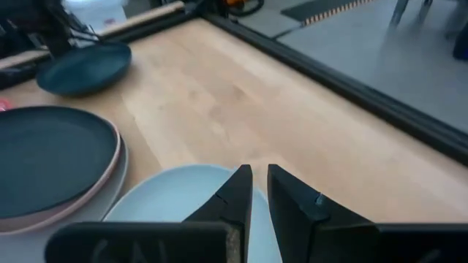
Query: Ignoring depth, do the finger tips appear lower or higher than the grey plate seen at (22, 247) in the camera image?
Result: Higher.
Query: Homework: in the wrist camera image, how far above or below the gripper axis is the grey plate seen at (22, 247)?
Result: 15.3 cm down.
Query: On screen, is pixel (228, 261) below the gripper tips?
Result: Yes.
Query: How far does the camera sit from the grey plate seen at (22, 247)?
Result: 25.8 cm.
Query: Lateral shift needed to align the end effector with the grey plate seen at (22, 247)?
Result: 24.4 cm left.
